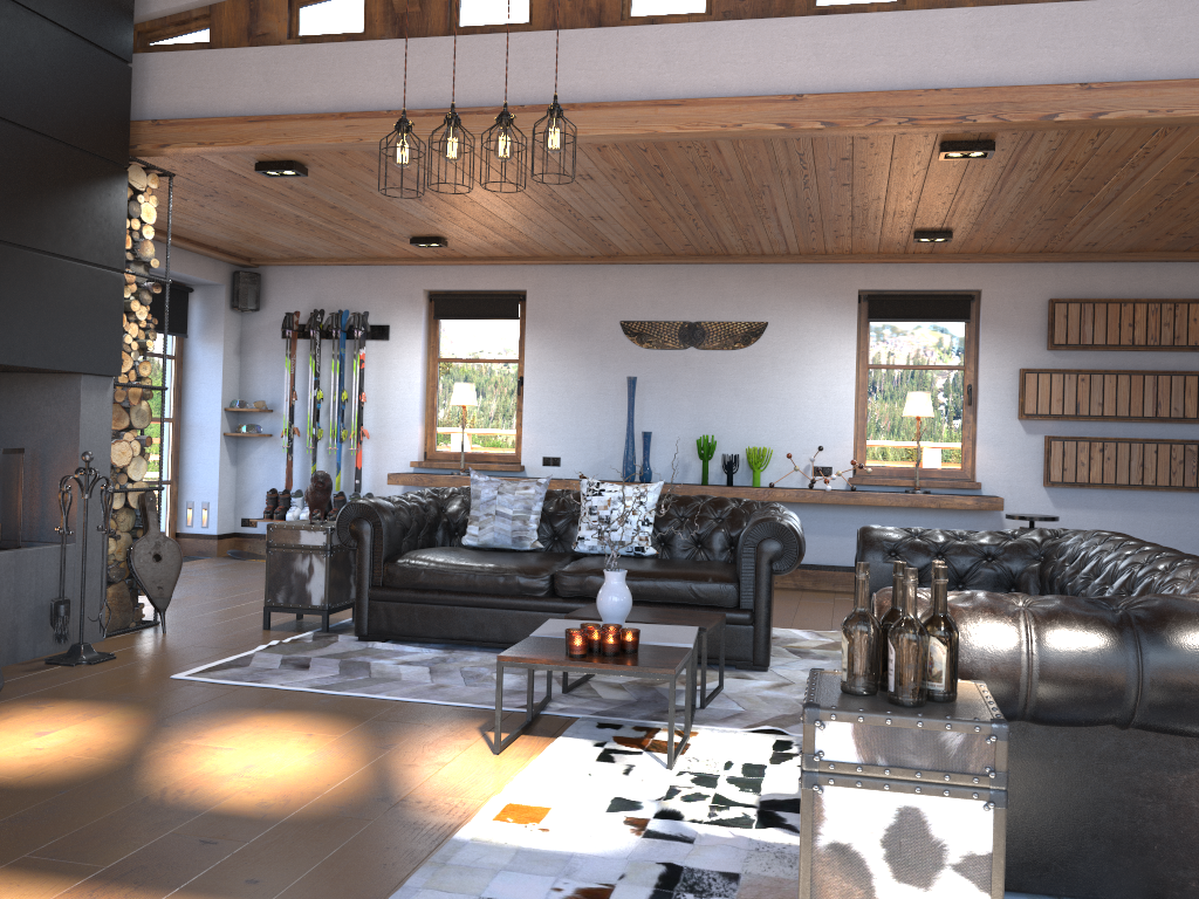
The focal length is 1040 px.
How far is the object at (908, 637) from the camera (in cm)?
219.5
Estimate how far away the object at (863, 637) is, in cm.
227.9
